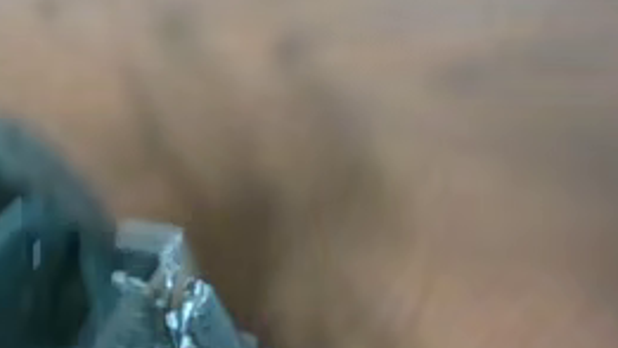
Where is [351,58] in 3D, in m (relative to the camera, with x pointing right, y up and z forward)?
(0.025, 0.073, 0.493)

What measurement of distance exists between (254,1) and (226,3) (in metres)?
0.02

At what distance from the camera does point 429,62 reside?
484 millimetres

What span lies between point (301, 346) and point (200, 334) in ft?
1.10

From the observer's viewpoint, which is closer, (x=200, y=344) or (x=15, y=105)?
(x=200, y=344)

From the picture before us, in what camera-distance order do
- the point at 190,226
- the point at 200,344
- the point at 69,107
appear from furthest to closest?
the point at 69,107, the point at 190,226, the point at 200,344

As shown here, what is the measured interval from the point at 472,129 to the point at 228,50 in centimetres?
16.1

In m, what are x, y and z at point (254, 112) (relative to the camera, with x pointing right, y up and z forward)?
(-0.035, 0.038, 0.482)

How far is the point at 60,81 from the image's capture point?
1.686 ft

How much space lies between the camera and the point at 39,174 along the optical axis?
224mm

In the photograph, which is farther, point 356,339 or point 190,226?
point 190,226

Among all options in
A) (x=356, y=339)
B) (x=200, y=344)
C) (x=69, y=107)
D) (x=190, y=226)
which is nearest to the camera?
(x=200, y=344)

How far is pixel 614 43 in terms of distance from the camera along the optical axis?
475 millimetres

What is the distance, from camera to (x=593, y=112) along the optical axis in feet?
1.49

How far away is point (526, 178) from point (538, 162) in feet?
0.04

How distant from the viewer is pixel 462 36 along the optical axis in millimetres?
491

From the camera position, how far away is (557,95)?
463 mm

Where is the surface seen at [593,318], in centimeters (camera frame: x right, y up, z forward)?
(12.8, -6.6, 40.3)

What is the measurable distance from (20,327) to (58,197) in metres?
0.04

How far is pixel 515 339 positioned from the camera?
40.2 cm

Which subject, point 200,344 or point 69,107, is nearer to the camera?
point 200,344

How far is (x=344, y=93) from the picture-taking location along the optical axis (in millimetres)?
481

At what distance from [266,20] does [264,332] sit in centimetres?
21.2
